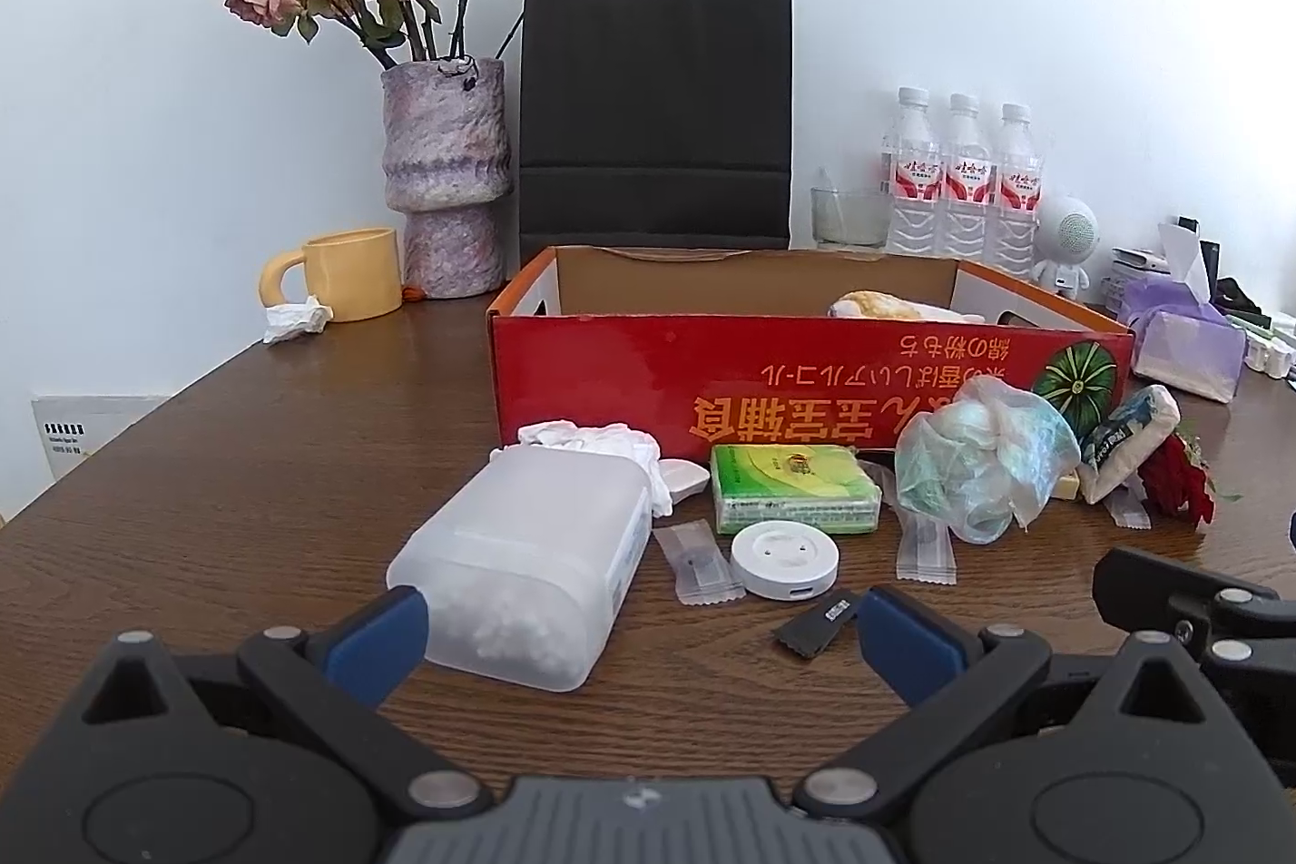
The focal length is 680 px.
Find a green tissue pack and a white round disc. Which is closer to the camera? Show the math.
Green tissue pack: at (794, 488), depth ≈ 26.7 cm
White round disc: at (785, 558), depth ≈ 24.2 cm
Comparison: 24.2 < 26.7
Closer: white round disc
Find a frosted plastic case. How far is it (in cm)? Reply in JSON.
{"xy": [531, 552], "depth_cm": 19.1}
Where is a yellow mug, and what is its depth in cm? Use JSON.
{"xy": [349, 275], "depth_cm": 57.9}
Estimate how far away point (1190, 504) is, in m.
0.26
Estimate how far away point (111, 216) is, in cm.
73.2
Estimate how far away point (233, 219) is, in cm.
73.7
